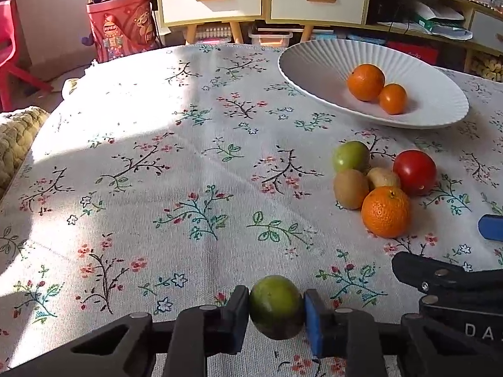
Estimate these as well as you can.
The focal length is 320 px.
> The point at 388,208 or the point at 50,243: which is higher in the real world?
the point at 388,208
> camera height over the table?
approximately 16.2 cm
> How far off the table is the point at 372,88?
approximately 2.6 cm
